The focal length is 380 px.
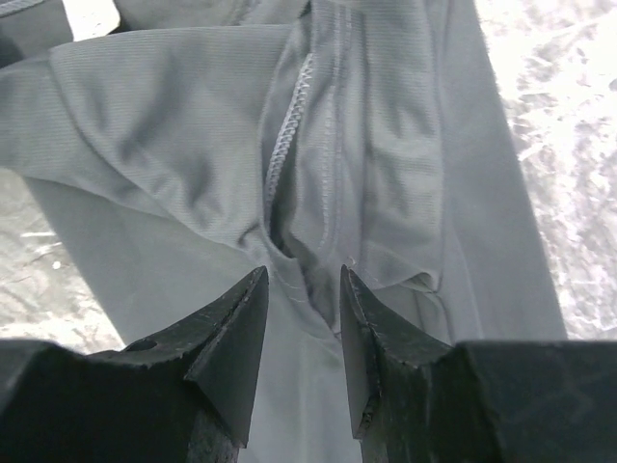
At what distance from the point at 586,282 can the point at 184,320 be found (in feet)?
0.725

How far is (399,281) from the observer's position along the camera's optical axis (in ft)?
0.621

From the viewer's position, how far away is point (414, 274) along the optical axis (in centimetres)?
18.9

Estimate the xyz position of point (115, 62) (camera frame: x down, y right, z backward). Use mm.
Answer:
(-68, -82, -152)

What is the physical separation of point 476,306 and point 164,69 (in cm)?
19.9

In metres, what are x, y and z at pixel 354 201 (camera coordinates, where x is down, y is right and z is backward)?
(-0.014, 0.019, -0.190)

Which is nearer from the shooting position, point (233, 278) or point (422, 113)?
point (422, 113)

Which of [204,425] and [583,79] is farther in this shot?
[583,79]

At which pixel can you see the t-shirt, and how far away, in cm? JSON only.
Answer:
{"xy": [174, 125], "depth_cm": 16.6}

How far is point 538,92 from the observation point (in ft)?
0.607

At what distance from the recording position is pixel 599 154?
0.194m

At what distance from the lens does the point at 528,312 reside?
0.216 metres

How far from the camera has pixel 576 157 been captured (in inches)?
7.63

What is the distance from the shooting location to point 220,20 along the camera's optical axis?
0.174m

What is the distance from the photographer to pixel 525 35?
0.178 meters

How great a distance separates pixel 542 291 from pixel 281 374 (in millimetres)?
157

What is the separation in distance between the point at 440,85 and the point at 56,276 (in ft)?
0.740

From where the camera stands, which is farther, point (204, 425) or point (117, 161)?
point (117, 161)
